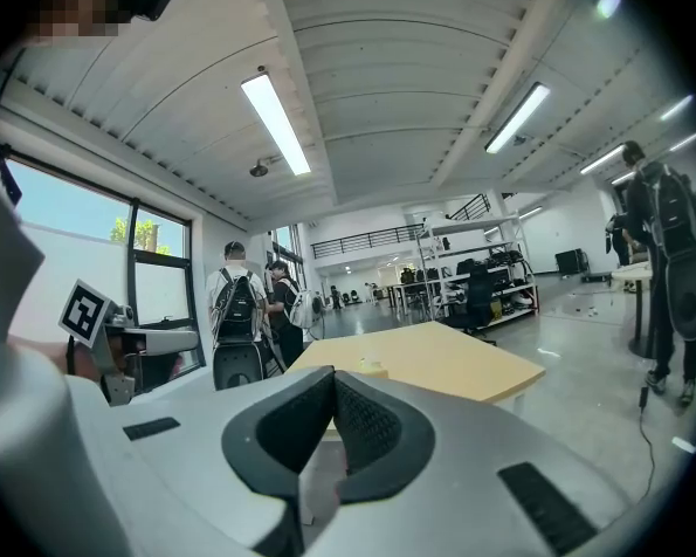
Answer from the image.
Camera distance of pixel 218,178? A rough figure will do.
around 1.8 meters
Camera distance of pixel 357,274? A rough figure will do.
around 5.4 meters
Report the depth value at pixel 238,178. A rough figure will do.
around 1.9 meters
